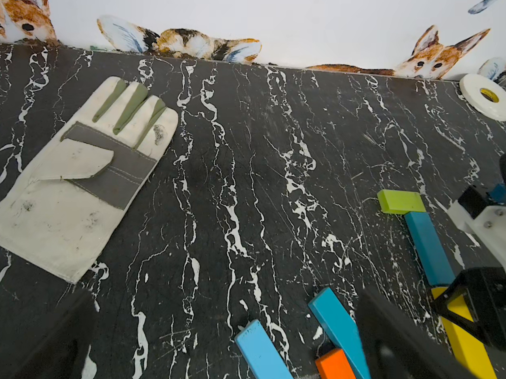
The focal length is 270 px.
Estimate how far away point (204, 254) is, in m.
0.316
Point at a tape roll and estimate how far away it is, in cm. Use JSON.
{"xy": [488, 103], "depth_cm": 57.2}
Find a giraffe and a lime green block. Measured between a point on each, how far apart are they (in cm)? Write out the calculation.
Giraffe: pixel (431, 249), depth ≈ 36.2 cm
Lime green block: pixel (400, 201), depth ≈ 39.4 cm
Difference in the image plane ≈ 5.8 cm
Depth difference = 39.4 - 36.2 = 3.2 cm
Distance = √(difference in the image plane² + depth difference²) = √(5.8² + 3.2²) = 6.6 cm
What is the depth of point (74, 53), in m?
0.444
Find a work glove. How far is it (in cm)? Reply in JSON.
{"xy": [81, 181], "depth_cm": 32.9}
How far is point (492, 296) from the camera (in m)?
0.249
